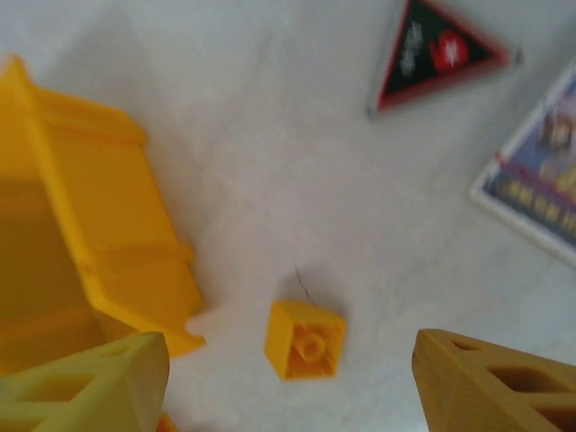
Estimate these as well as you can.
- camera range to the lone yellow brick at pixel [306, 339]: 177 mm
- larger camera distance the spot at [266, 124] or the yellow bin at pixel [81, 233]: the spot at [266, 124]
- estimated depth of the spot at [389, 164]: 180 mm
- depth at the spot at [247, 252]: 215 mm
